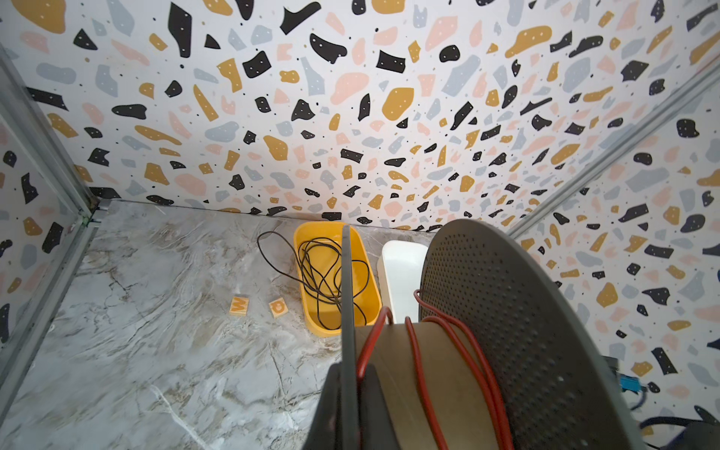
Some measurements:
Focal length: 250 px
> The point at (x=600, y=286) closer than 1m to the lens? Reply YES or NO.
YES
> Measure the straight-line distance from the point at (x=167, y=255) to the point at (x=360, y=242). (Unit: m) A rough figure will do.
0.40m
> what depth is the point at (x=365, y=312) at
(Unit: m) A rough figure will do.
0.55m
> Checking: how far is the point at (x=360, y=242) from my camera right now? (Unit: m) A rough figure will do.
0.60m
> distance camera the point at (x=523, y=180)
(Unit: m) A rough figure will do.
0.72m
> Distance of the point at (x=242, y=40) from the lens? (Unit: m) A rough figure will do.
0.37m
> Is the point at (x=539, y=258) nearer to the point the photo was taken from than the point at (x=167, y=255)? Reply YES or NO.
NO
